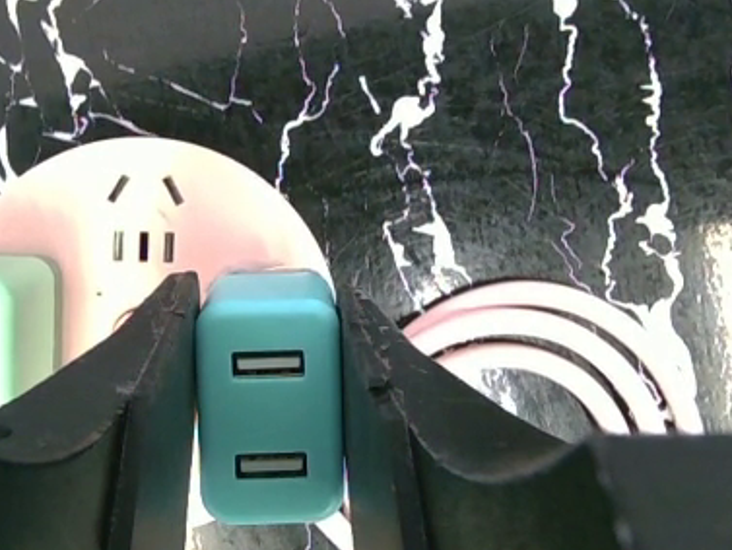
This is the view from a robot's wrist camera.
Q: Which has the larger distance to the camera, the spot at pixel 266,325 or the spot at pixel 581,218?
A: The spot at pixel 581,218.
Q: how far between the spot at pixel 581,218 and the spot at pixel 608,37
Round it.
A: Approximately 0.05 metres.
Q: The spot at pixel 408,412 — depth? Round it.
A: Approximately 0.09 metres.
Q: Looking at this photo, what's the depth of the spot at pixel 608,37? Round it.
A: Approximately 0.23 metres.
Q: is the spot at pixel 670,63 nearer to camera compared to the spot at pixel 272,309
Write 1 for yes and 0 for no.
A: 0
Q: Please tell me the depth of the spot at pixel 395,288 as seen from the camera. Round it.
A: Approximately 0.22 metres.
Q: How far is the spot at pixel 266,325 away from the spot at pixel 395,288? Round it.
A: Approximately 0.11 metres.
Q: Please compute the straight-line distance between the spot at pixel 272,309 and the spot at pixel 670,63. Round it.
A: Approximately 0.17 metres.
